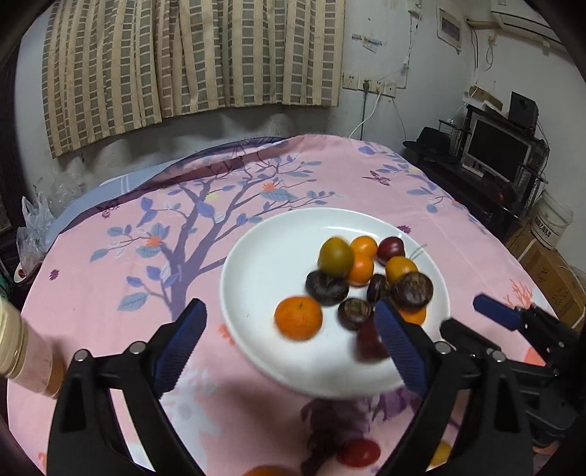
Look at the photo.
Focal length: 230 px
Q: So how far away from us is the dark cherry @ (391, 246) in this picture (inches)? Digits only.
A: 10.0
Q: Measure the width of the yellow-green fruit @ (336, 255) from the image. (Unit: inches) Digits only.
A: 1.4
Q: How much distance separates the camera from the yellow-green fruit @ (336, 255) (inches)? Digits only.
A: 8.6
